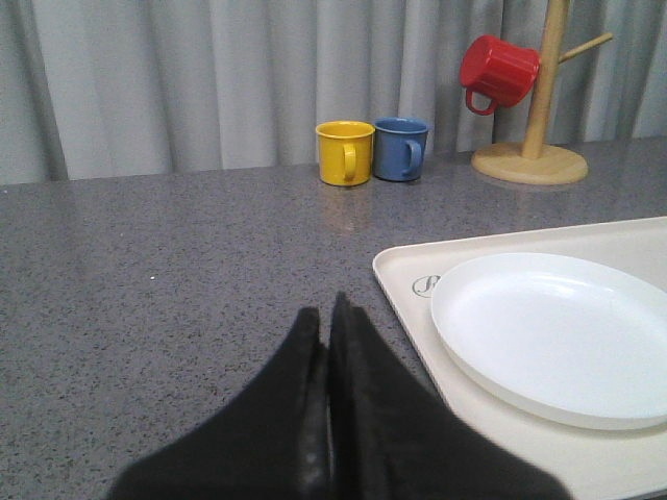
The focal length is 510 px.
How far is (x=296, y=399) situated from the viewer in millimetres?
78

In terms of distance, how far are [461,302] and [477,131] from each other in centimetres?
44.0

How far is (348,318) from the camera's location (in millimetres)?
110

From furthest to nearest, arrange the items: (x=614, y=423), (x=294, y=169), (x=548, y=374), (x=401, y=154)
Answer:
(x=294, y=169) → (x=401, y=154) → (x=548, y=374) → (x=614, y=423)

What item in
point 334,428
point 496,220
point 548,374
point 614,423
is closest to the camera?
point 334,428

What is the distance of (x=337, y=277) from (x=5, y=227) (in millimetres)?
373

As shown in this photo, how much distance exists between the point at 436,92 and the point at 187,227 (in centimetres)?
41.8

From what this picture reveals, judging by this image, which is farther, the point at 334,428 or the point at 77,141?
the point at 77,141

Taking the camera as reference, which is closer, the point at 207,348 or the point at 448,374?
the point at 448,374

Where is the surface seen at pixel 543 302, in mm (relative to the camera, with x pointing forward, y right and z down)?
(415, 169, 61)

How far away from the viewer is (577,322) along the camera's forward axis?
15.38 inches

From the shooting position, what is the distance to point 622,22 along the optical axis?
75.3 cm

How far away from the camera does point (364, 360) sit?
91 mm

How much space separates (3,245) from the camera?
20.42 inches

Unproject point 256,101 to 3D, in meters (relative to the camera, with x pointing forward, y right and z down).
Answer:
(0.695, -0.105, -0.170)

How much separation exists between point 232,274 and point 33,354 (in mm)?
163

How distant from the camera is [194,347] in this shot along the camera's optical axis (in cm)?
37.2

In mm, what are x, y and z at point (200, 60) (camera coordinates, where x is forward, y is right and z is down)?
(668, -174, -216)

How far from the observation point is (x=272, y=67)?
688mm

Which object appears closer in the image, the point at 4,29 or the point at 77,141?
the point at 4,29

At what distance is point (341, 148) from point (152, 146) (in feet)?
0.85

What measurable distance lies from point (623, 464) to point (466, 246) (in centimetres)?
24.2

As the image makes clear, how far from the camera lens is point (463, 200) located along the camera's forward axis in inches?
24.39
